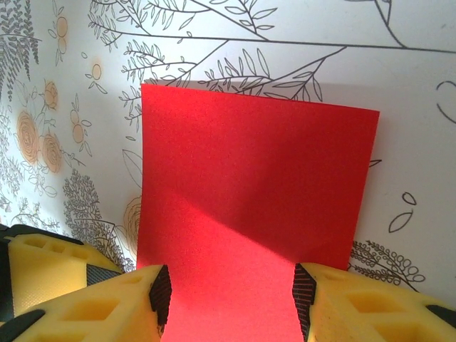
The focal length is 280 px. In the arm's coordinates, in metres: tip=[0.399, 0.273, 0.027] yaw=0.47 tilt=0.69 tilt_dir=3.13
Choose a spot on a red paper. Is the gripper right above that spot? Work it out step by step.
Red paper: pixel (254, 181)
Spot straight below the gripper: (253, 262)
Error right in the image ~ 0.001 m
Error up in the image ~ 0.031 m
Image right, in the arm's axes = (cos(yaw), sin(yaw)) = (cos(0.47), sin(0.47)) = (0.892, 0.453)
Image up, in the arm's axes = (-sin(yaw), cos(yaw)) = (-0.453, 0.892)
Move = error right * image right + error up * image up = 0.001 * (0.892, 0.453) + 0.031 * (-0.453, 0.892) = (-0.013, 0.028) m
New position = tip + move = (0.399, 0.273) + (-0.013, 0.028) = (0.386, 0.301) m
Distance to move = sqrt((-0.013)**2 + 0.028**2) = 0.031 m
Lined up (within 0.02 m)? 0.031 >= 0.02, so no
